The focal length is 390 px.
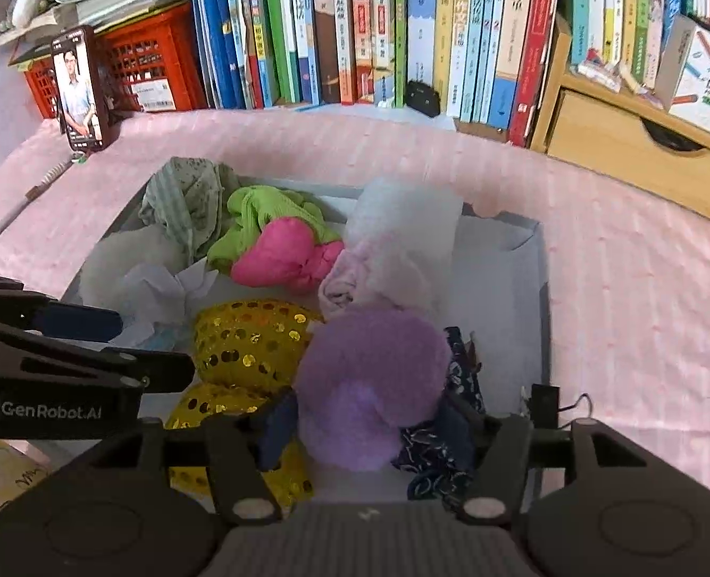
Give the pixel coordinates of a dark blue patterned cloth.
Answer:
[444, 461]

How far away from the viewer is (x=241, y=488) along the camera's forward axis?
6.1 cm

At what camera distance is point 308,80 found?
15.65 inches

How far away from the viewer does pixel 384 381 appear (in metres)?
0.15

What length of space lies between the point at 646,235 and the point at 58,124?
0.78 metres

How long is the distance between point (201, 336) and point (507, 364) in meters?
0.17

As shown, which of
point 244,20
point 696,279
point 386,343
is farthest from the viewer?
point 244,20

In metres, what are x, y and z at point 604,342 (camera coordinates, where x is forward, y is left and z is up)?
(0.220, -0.162, -0.034)

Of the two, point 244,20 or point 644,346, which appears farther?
point 244,20

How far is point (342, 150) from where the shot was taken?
34.6cm

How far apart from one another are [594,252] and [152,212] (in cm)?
33.6

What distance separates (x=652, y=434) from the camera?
0.18 m

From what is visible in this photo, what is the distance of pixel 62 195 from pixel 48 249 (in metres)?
0.09

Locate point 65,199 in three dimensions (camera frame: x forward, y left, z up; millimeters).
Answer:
(339, 315, 99)

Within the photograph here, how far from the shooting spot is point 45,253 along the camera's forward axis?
0.29 meters

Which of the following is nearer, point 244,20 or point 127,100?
point 244,20

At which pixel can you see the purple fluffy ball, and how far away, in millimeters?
(370, 381), 152 millimeters

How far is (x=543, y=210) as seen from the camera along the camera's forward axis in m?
0.29

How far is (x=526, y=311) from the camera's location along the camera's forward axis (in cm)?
21.6
